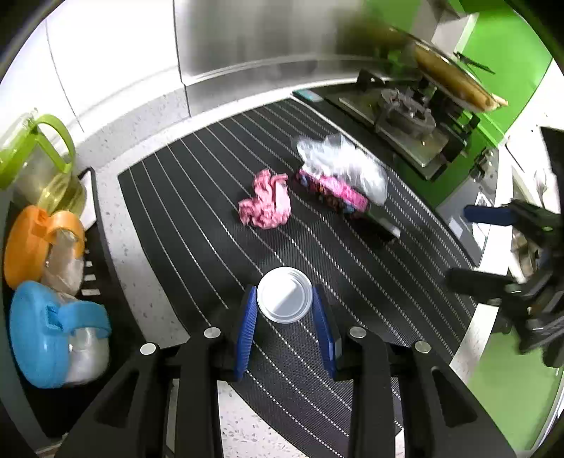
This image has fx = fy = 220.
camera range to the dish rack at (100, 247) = 6.8 in
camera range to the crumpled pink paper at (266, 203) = 7.0 in
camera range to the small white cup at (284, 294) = 4.9 in
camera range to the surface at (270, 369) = 6.0 in
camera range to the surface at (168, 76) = 7.9 in
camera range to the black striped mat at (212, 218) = 8.0 in
